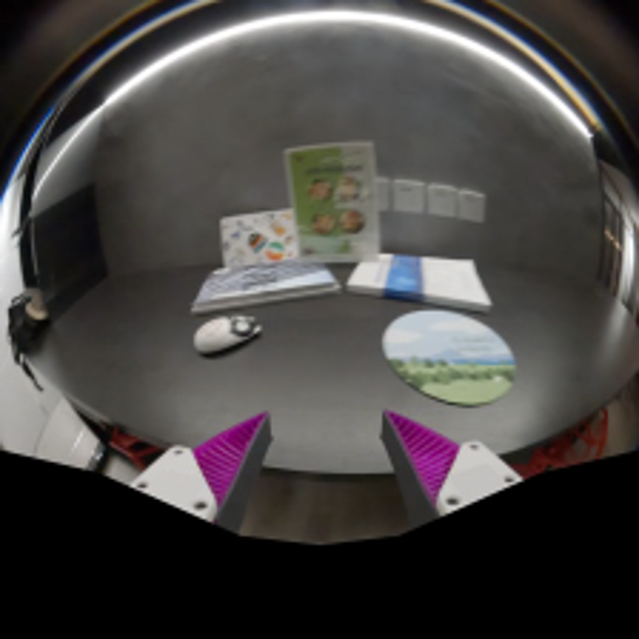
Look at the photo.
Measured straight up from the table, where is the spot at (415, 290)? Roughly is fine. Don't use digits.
Twenty-two millimetres

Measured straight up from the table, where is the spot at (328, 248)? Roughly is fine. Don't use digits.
Fifty-two millimetres

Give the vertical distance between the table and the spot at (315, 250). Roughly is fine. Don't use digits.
Forty-six millimetres

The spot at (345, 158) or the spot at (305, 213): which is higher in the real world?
The spot at (345, 158)

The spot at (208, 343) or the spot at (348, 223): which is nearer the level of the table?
The spot at (208, 343)

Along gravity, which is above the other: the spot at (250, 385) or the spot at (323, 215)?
The spot at (323, 215)

